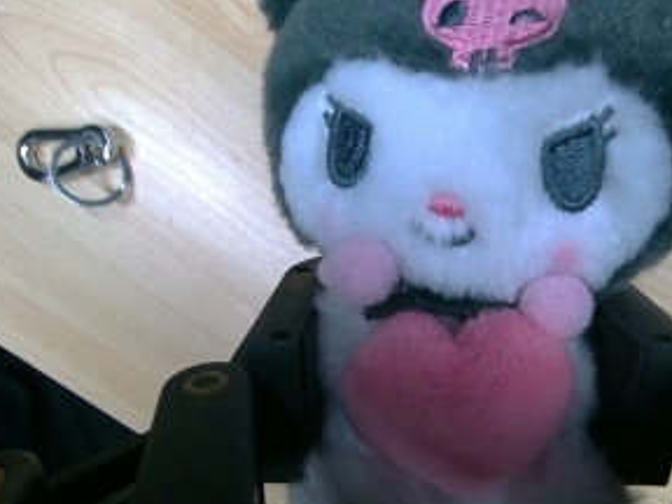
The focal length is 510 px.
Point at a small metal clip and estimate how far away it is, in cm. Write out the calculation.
Pixel: (94, 148)
Edge pixels: (22, 166), (129, 166)
Apparent size = 129 − 22 = 107 px
True size ≈ 4.9 cm
Depth = focal length × true size ÷ apparent size = 510 × 4.9 ÷ 107 = 23.4 cm
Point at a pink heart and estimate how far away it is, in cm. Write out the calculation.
Pixel: (456, 400)
Edge pixels: (374, 333), (543, 446)
Apparent size = √((543 − 374)² + (446 − 333)²) = 203 px
True size ≈ 3.0 cm
Depth = focal length × true size ÷ apparent size = 510 × 3.0 ÷ 203 = 7.5 cm
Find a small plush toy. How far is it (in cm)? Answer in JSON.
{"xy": [500, 134], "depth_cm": 6.7}
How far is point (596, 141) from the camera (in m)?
0.068
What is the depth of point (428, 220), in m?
0.071
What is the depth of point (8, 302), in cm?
24.6
